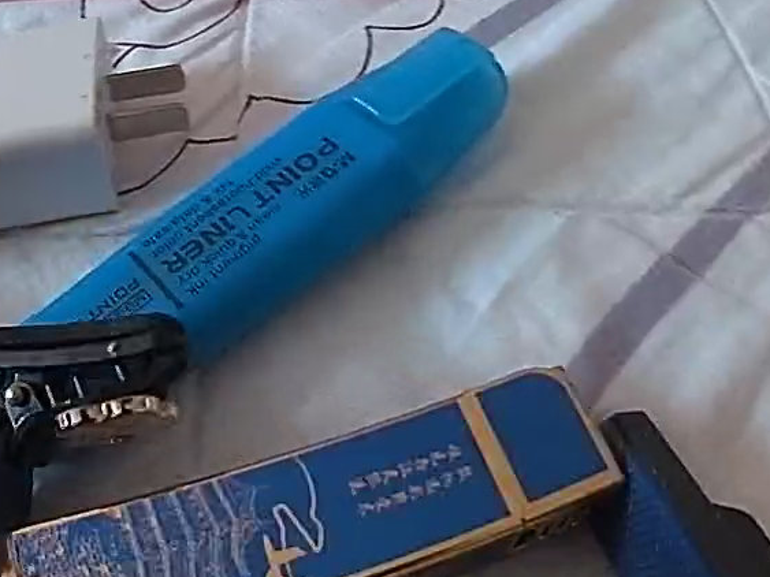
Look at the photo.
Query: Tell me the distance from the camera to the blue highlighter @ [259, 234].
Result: 0.127 metres.
